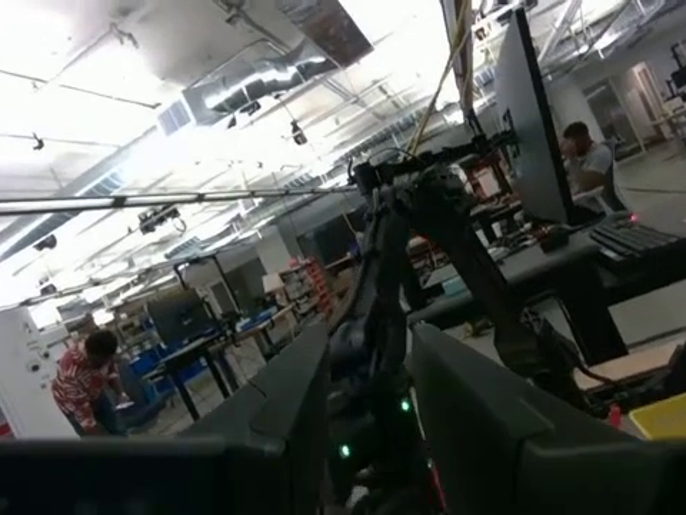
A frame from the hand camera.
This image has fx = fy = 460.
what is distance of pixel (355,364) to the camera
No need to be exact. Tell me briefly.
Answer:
Approximately 42 cm.
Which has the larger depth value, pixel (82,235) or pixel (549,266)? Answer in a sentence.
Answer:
Pixel (82,235) is further.
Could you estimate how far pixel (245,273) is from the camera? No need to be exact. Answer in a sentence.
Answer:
Pixel (245,273) sits about 507 cm away.
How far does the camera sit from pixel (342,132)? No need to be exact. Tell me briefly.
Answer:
Roughly 494 cm.
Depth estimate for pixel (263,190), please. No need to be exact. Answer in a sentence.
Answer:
I'd estimate 517 cm.
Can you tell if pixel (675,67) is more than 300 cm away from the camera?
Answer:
yep
